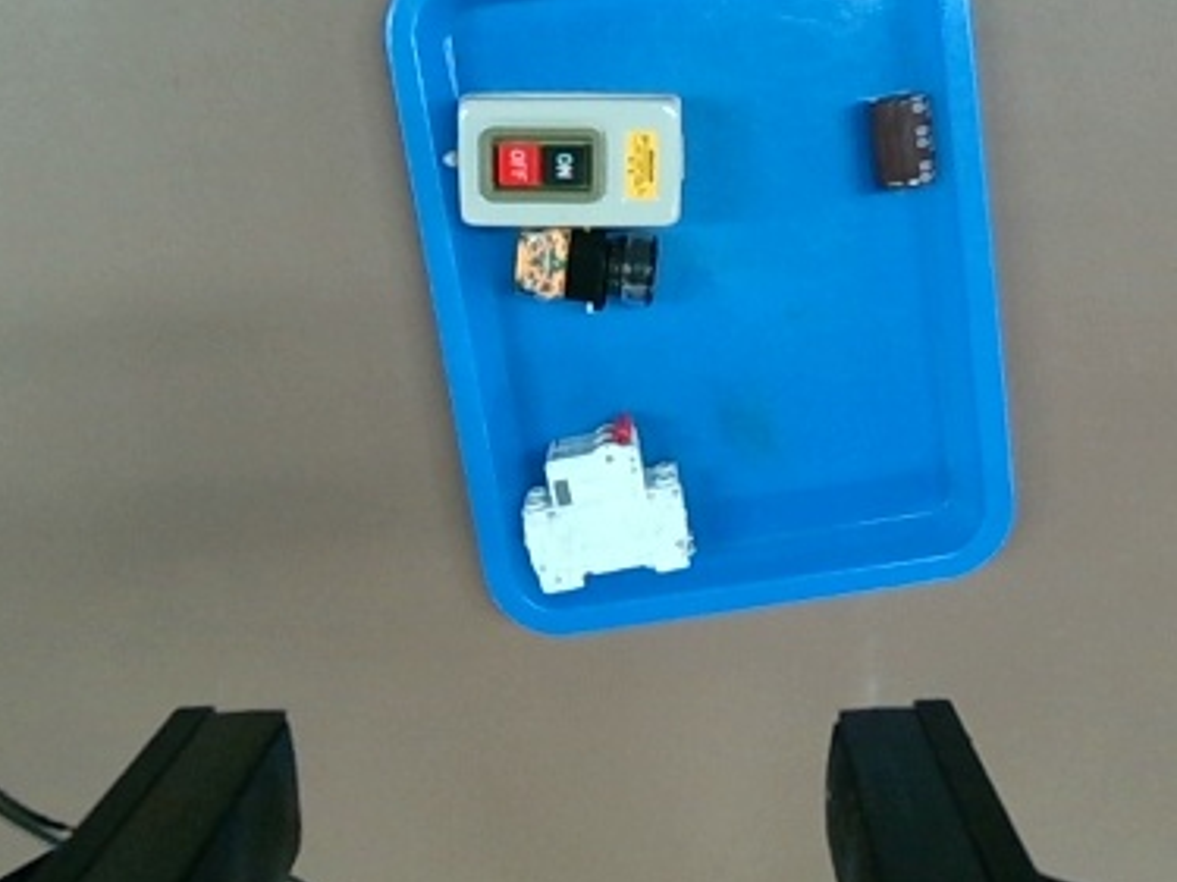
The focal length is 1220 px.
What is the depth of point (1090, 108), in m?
0.575
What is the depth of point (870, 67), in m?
0.569
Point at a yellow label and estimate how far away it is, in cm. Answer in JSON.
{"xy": [641, 149], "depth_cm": 52.7}
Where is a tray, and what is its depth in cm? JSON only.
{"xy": [808, 362], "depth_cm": 60.0}
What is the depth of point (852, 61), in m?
0.568
